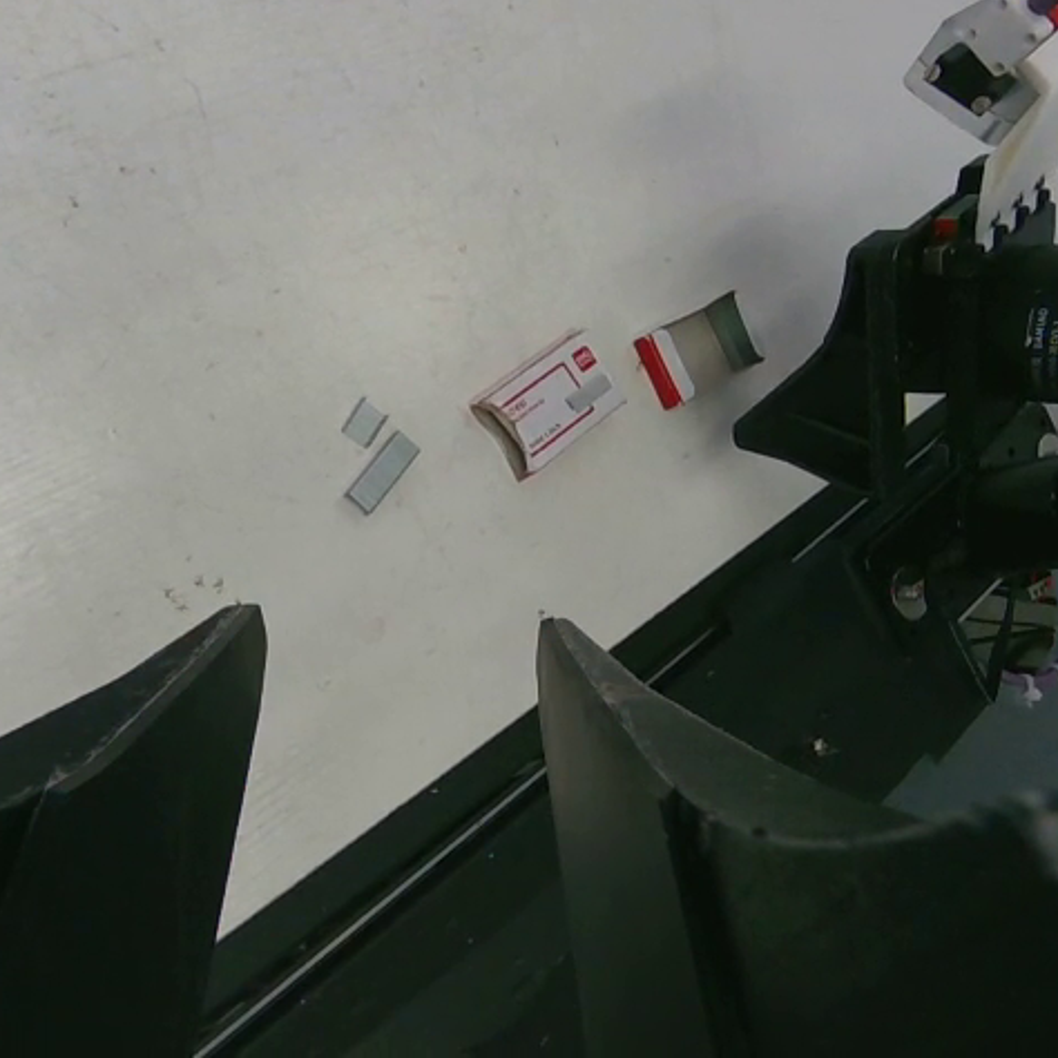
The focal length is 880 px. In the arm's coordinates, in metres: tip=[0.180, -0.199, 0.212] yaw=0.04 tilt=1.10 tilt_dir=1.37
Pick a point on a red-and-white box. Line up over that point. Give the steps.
Red-and-white box: at (561, 393)
Going straight down, the gripper lands at: (195, 654)
Gap right in the image ≈ 0.153 m
Gap up in the image ≈ 0.118 m
Image right, in the arm's axes = (cos(yaw), sin(yaw)) = (cos(0.04), sin(0.04)) = (0.999, 0.040)
Image up, in the arm's axes = (-sin(yaw), cos(yaw)) = (-0.040, 0.999)
Move = gap right · image right + gap up · image up = 0.153 · (0.999, 0.040) + 0.118 · (-0.040, 0.999) = (0.148, 0.124) m
Target = tip + move = (0.180, -0.199) + (0.148, 0.124) = (0.328, -0.075) m
Distance to move = √(0.148² + 0.124²) = 0.193 m
Lined up before moving (within 0.02 m)? 0.193 ≥ 0.02, so no
